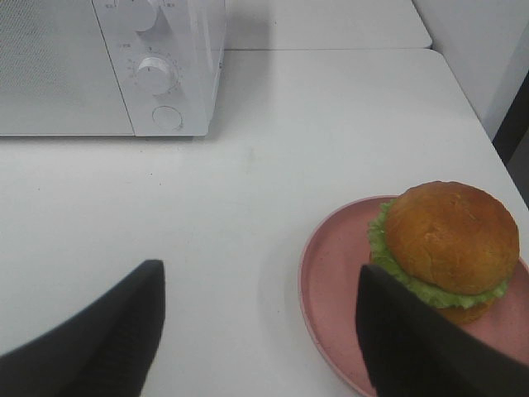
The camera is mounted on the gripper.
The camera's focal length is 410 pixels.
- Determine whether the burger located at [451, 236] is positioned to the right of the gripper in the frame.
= Yep.
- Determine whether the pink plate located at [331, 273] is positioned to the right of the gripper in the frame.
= Yep.
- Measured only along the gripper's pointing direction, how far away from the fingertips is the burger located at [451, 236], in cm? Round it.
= 18
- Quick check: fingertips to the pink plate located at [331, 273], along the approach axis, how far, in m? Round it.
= 0.23
